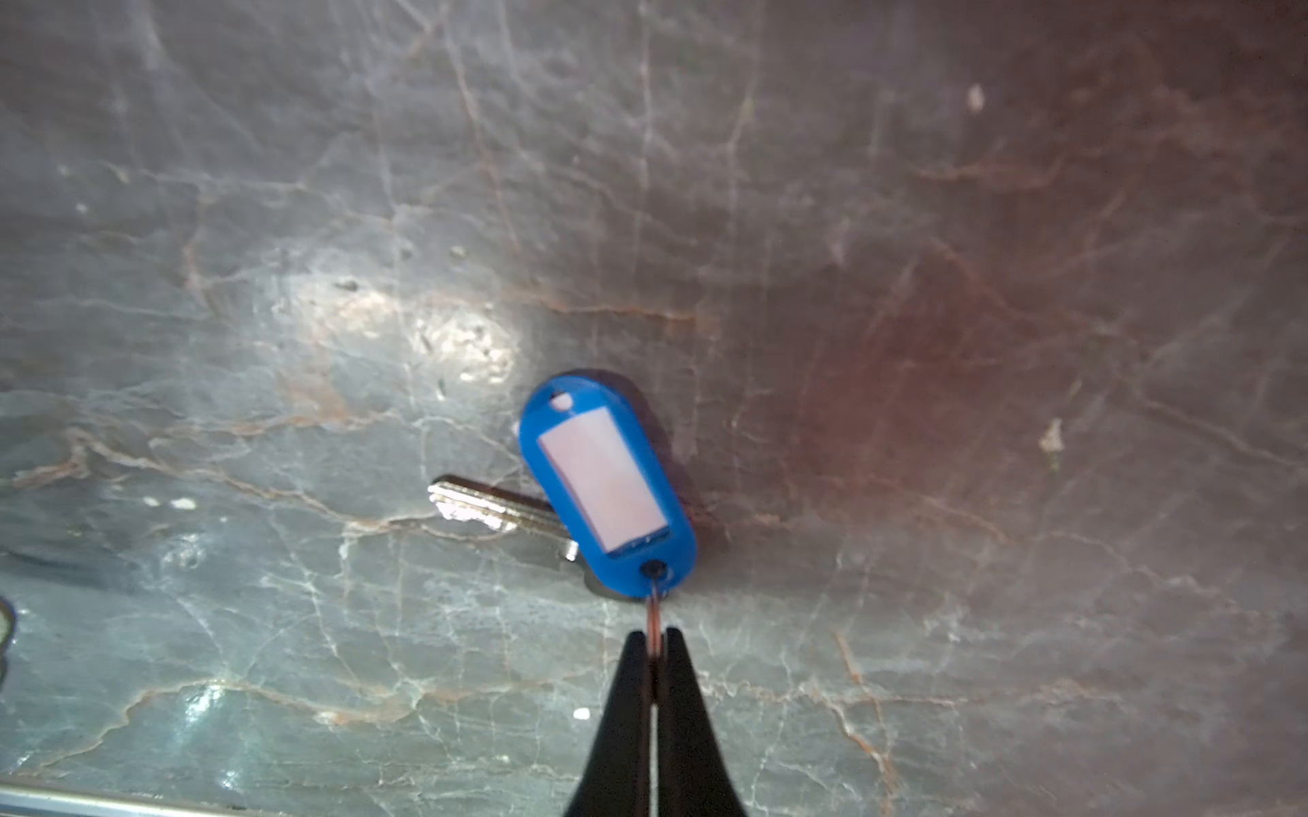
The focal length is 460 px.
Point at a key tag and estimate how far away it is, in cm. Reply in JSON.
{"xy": [588, 452], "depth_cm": 8.3}
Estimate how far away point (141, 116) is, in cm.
6.2
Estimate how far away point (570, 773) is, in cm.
13.8
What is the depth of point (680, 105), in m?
0.06
